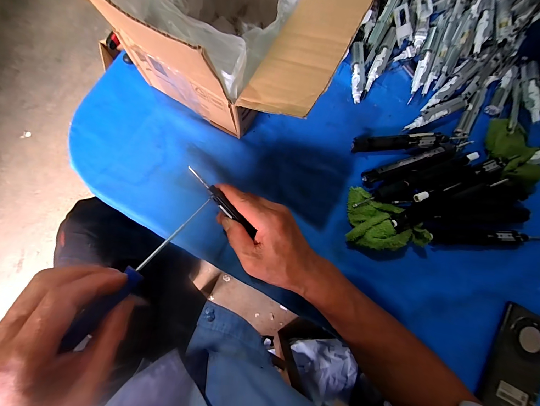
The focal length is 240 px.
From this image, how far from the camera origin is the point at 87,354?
18.2 centimetres

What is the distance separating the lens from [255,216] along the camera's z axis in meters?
0.25

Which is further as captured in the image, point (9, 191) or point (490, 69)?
point (9, 191)

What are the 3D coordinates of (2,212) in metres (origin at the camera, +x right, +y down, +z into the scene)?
(-0.996, 0.035, 0.880)

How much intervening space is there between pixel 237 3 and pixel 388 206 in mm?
361

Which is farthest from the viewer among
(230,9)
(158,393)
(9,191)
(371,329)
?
(9,191)

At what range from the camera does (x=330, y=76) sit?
226 mm

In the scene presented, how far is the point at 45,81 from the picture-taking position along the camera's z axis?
96.4 cm

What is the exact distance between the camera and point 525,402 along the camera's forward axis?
30.1 cm

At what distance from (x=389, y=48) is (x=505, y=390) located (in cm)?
49.2

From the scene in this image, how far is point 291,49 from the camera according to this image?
0.806 ft

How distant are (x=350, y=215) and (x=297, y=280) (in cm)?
13.0

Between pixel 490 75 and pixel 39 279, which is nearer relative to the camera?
pixel 39 279

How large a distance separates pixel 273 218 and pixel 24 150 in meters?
1.17

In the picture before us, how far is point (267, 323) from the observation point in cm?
89.4

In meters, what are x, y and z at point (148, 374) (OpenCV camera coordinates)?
(-0.165, 0.232, 0.322)

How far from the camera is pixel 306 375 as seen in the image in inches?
33.96

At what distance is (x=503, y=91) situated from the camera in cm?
36.0

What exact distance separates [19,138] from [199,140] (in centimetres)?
106.1

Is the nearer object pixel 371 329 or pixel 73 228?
pixel 371 329

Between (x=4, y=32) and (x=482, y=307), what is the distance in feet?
5.68

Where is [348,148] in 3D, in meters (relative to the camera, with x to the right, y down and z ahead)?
(0.114, -0.080, 0.347)

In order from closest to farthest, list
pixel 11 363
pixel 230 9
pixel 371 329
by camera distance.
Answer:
pixel 11 363 < pixel 371 329 < pixel 230 9
